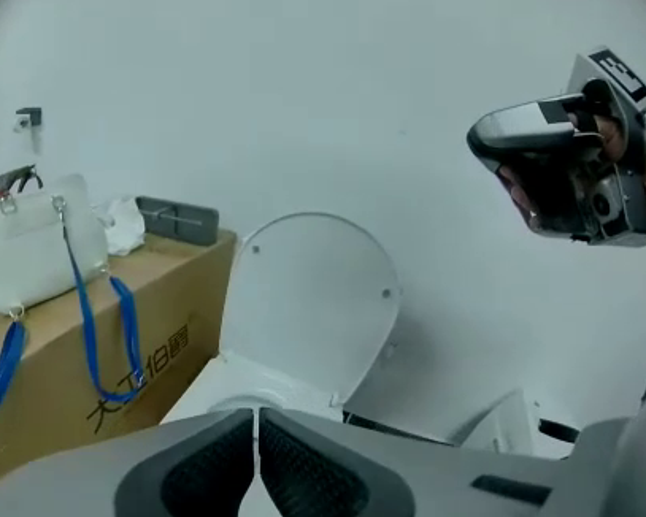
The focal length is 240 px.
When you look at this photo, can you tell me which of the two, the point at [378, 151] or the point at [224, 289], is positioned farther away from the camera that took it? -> the point at [224, 289]
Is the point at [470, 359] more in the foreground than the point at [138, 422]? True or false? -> false
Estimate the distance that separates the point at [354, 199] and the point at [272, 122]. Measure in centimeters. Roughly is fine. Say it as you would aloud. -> thirty-two centimetres
